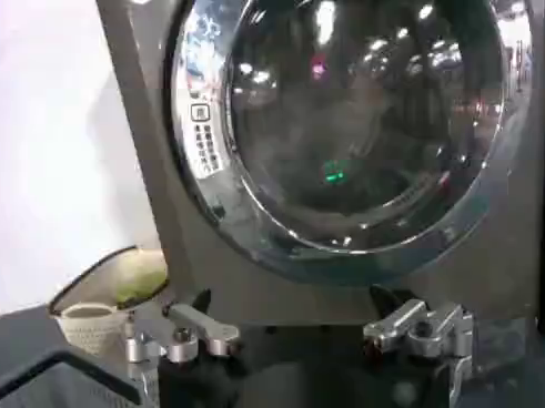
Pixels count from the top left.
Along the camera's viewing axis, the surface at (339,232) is 58.6 centimeters out.
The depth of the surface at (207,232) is 56.7 centimeters.
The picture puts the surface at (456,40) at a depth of 55.8 centimeters.
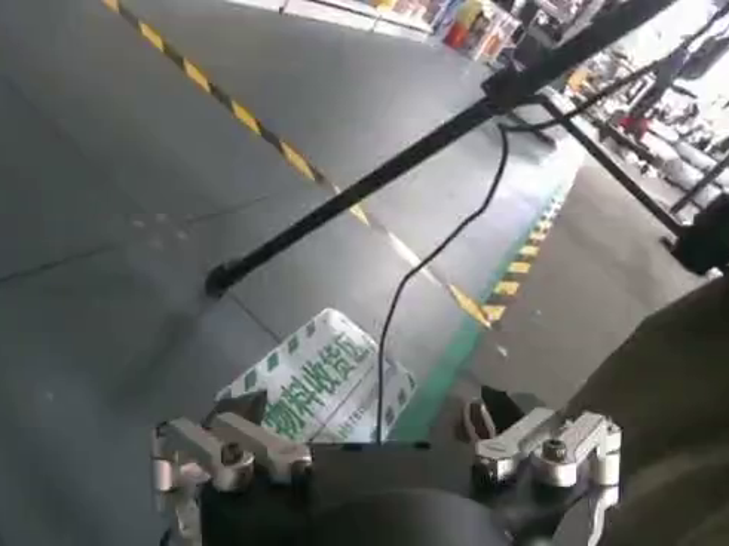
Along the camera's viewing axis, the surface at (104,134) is 88.1 centimeters out.
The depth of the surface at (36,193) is 68.7 centimeters.
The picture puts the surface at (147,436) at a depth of 51.4 centimeters.
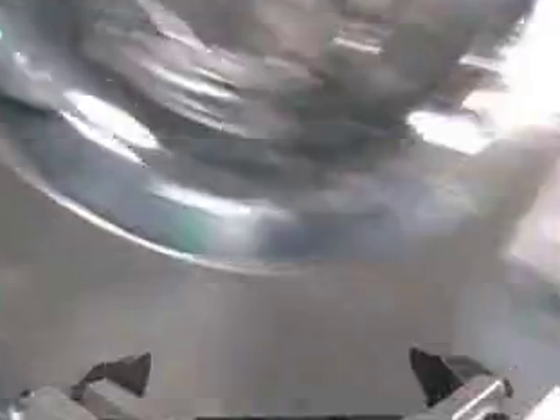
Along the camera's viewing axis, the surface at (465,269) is 60.5 centimeters out.
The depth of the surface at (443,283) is 61.0 centimeters.
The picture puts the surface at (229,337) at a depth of 63.0 centimeters.
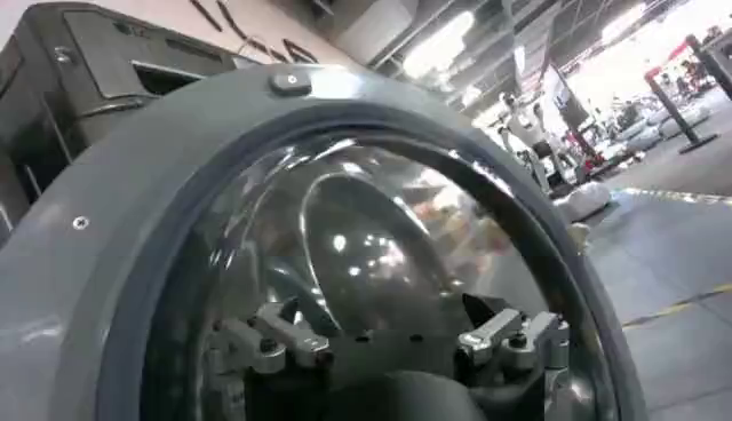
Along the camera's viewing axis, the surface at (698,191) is 234.8 centimeters out.
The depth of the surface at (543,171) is 385.3 centimeters.
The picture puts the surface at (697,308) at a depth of 121.2 centimeters.
